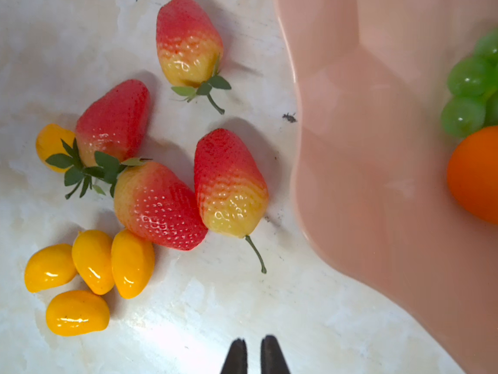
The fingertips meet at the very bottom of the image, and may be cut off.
The estimated depth of the fruit bowl at (x=367, y=120) from the camera is 15 centimeters.
To line up on the fruit bowl at (x=367, y=120), the camera view shows the gripper should go up.
The fruit bowl at (x=367, y=120) lies to the gripper's right.
